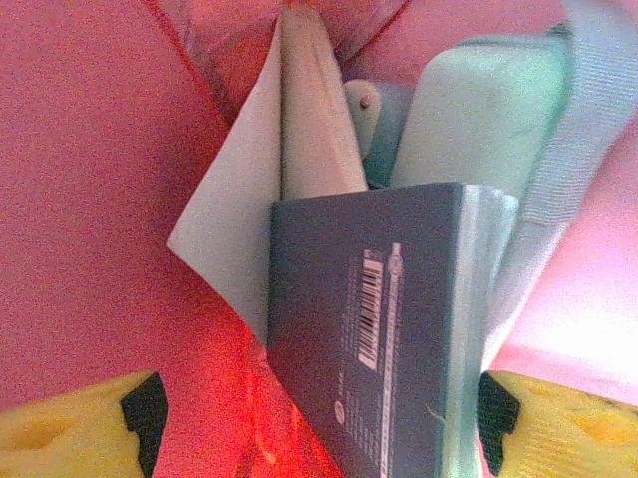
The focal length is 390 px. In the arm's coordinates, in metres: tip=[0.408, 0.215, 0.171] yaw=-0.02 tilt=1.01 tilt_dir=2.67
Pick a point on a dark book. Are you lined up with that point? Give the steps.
Dark book: pixel (370, 328)
Where the gripper would land if lowered straight down: (384, 370)
Offset right in the image ≈ -0.008 m
Offset up in the image ≈ 0.010 m
Image right, in the arm's axes = (cos(yaw), sin(yaw)) = (cos(-0.02), sin(-0.02)) = (1.000, -0.020)
Image up, in the arm's axes = (-sin(yaw), cos(yaw)) = (0.020, 1.000)
Move = offset right · image right + offset up · image up = -0.008 · (1.000, -0.020) + 0.010 · (0.020, 1.000) = (-0.008, 0.010) m
Goal = tip + move = (0.408, 0.215) + (-0.008, 0.010) = (0.400, 0.225) m
Distance to move = √((-0.008)² + 0.010²) = 0.013 m
Lined up (within 0.02 m)? 0.013 < 0.02, so yes
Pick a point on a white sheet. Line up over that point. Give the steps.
White sheet: pixel (234, 239)
Where the gripper would land if lowered straight down: (384, 370)
Offset right in the image ≈ -0.104 m
Offset up in the image ≈ 0.030 m
Image right, in the arm's axes = (cos(yaw), sin(yaw)) = (cos(-0.02), sin(-0.02)) = (1.000, -0.020)
Image up, in the arm's axes = (-sin(yaw), cos(yaw)) = (0.020, 1.000)
Move = offset right · image right + offset up · image up = -0.104 · (1.000, -0.020) + 0.030 · (0.020, 1.000) = (-0.103, 0.032) m
Goal = tip + move = (0.408, 0.215) + (-0.103, 0.032) = (0.305, 0.247) m
Distance to move = √((-0.103)² + 0.032²) = 0.108 m
Lined up to begin with (within 0.02 m)? 0.108 ≥ 0.02, so no
